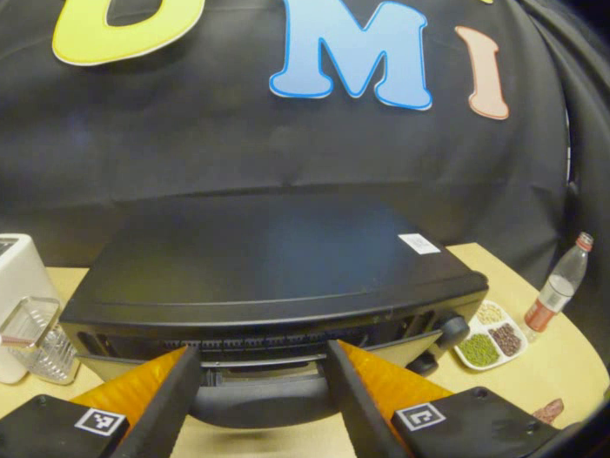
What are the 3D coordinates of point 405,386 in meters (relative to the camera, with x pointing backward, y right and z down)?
(-0.093, 0.045, 0.072)

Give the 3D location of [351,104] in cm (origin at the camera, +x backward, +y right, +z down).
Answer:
(-46.1, 9.3, -25.5)

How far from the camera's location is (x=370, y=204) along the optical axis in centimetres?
36.5

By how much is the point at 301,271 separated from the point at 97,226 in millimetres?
442

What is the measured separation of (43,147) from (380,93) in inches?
25.44

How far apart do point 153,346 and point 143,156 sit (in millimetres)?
377

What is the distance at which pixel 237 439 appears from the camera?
21.3 centimetres

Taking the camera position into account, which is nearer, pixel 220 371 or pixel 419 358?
pixel 220 371

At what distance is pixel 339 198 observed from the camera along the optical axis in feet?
1.23

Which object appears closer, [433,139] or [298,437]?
[298,437]

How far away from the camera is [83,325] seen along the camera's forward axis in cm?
12.8

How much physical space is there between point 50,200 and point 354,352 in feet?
1.87

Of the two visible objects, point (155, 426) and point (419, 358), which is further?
point (419, 358)

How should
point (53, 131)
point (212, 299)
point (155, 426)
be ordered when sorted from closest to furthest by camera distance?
point (155, 426)
point (212, 299)
point (53, 131)

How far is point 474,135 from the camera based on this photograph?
0.55 meters

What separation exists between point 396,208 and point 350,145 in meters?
0.18

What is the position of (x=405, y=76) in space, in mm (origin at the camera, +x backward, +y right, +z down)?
(-459, 221, -345)

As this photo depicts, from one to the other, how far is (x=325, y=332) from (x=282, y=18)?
525 mm

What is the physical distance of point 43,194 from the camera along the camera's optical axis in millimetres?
349

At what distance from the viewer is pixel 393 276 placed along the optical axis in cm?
21.1

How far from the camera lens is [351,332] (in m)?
0.18

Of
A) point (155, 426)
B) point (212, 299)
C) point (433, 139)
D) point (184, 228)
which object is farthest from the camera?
point (433, 139)

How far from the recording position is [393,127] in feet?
1.64
